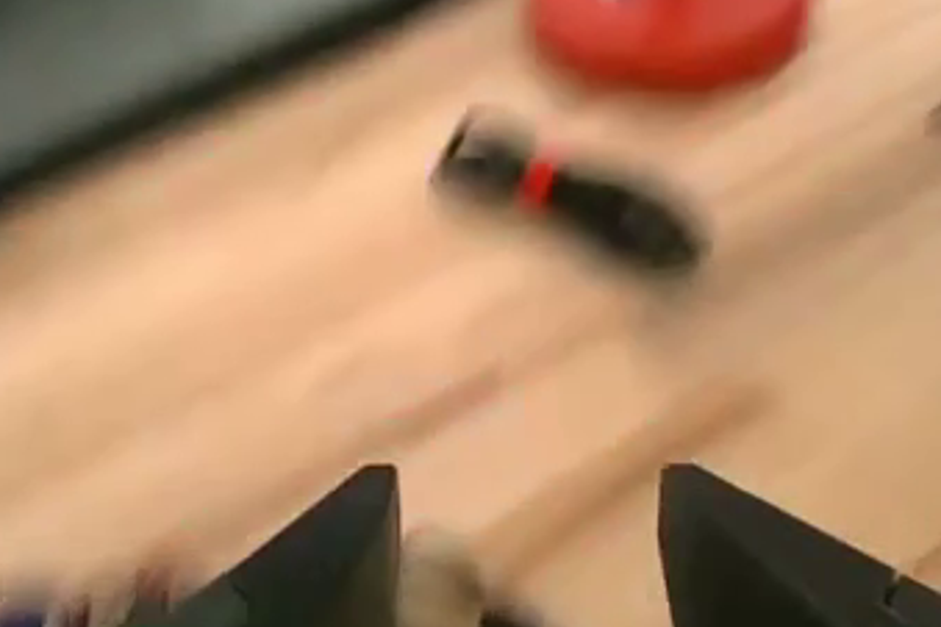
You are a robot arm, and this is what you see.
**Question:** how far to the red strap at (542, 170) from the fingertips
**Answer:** The fingertips are 31.1 centimeters from the red strap at (542, 170).

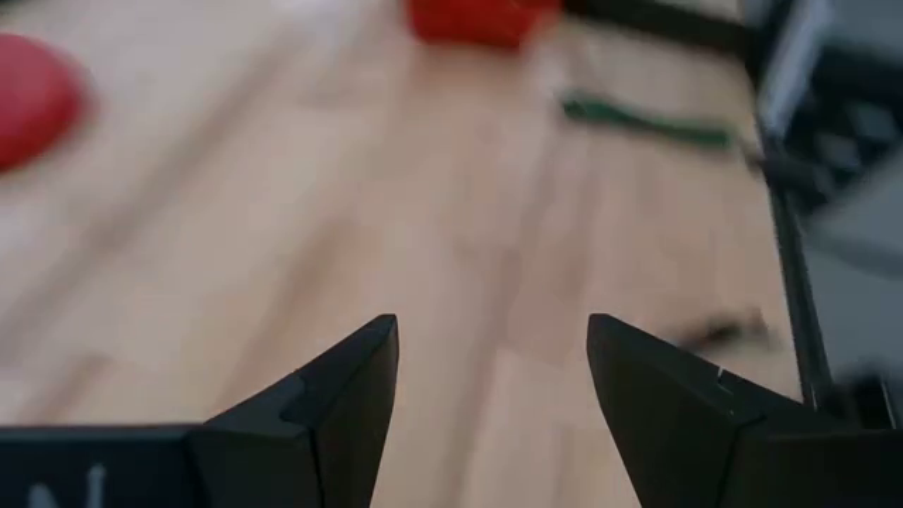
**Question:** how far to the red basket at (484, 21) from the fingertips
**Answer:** The fingertips are 42.2 centimeters from the red basket at (484, 21).

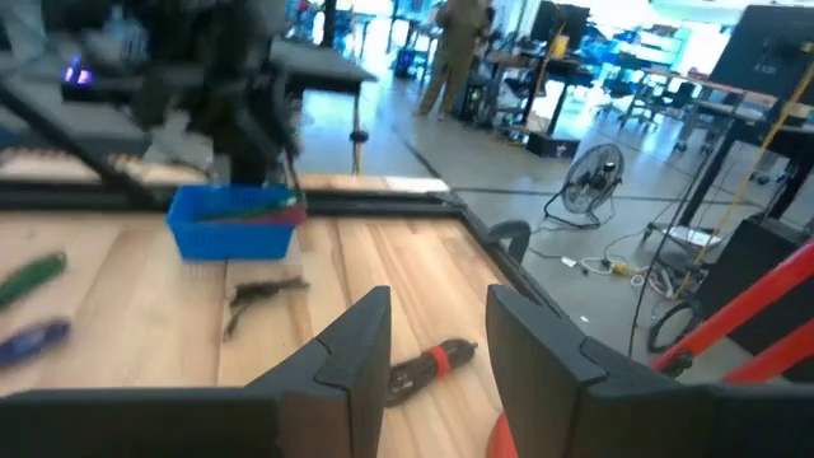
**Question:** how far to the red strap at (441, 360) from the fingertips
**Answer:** The fingertips are 32.9 centimeters from the red strap at (441, 360).

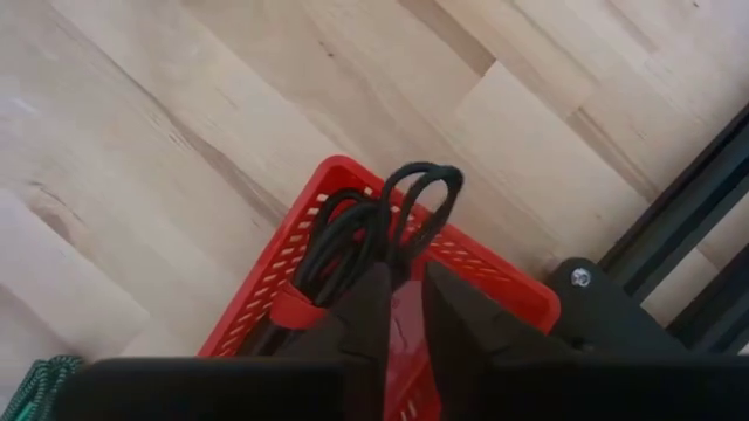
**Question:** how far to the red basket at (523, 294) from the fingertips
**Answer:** The fingertips are 7.5 centimeters from the red basket at (523, 294).

